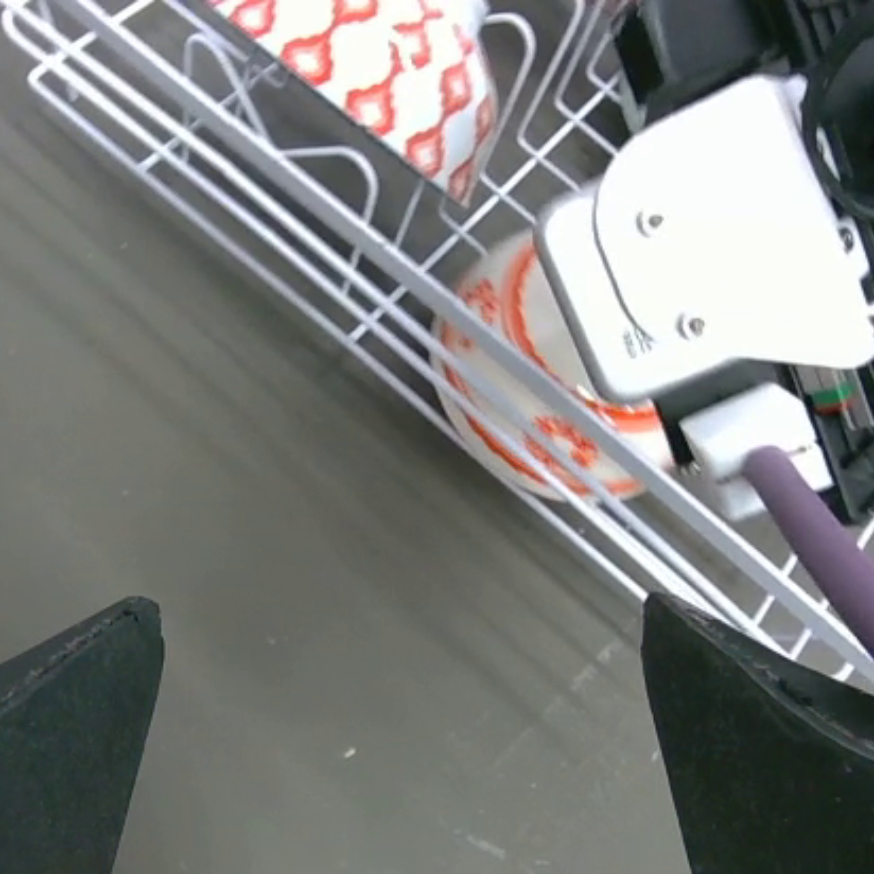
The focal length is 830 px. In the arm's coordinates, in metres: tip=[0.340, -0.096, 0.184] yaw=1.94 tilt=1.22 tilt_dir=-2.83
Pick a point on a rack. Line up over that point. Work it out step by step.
Rack: pixel (351, 228)
Going straight down, the gripper lands at: (335, 714)
Offset right in the picture ≈ -0.006 m
Offset up in the picture ≈ 0.131 m
Picture right, in the arm's axes = (cos(yaw), sin(yaw)) = (cos(1.94), sin(1.94)) = (-0.361, 0.933)
Picture up, in the arm's axes = (-sin(yaw), cos(yaw)) = (-0.933, -0.361)
Move = offset right × picture right + offset up × picture up = -0.006 × (-0.361, 0.933) + 0.131 × (-0.933, -0.361) = (-0.120, -0.053) m
New position = tip + move = (0.340, -0.096) + (-0.120, -0.053) = (0.220, -0.149) m
Length of the move = √((-0.120)² + (-0.053)²) = 0.131 m
Lined up already (within 0.02 m)? 0.131 ≥ 0.02, so no
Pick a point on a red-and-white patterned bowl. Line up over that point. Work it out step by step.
Red-and-white patterned bowl: pixel (397, 64)
Going straight down, the gripper lands at: (335, 714)
Offset right in the picture ≈ 0.006 m
Offset up in the picture ≈ 0.184 m
Picture right, in the arm's axes = (cos(yaw), sin(yaw)) = (cos(1.94), sin(1.94)) = (-0.361, 0.933)
Picture up, in the arm's axes = (-sin(yaw), cos(yaw)) = (-0.933, -0.361)
Move = offset right × picture right + offset up × picture up = 0.006 × (-0.361, 0.933) + 0.184 × (-0.933, -0.361) = (-0.174, -0.061) m
New position = tip + move = (0.340, -0.096) + (-0.174, -0.061) = (0.166, -0.157) m
Length of the move = √((-0.174)² + (-0.061)²) = 0.184 m
Lined up already (within 0.02 m)? 0.184 ≥ 0.02, so no
